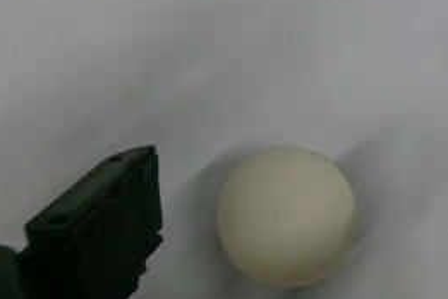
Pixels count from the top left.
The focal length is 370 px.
Any idea how wide the cream ball is? No need to be exact. Spell it out. -> Four centimetres.
Looking at this photo, what's the depth of the cream ball? No need to be exact. Spell it out. -> Nine centimetres.
